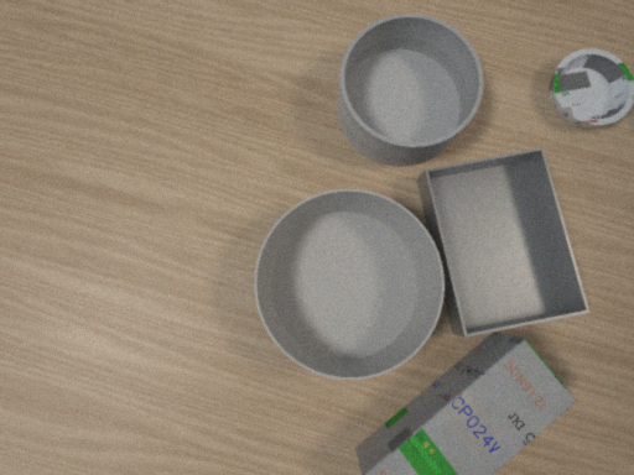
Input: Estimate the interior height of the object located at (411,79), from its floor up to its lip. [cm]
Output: 3.7 centimeters
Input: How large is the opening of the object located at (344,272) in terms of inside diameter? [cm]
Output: 11.8 centimeters
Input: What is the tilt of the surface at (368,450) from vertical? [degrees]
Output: 0°
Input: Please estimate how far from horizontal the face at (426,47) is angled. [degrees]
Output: 89°
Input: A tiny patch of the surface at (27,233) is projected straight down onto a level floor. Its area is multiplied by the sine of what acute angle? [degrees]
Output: 90°
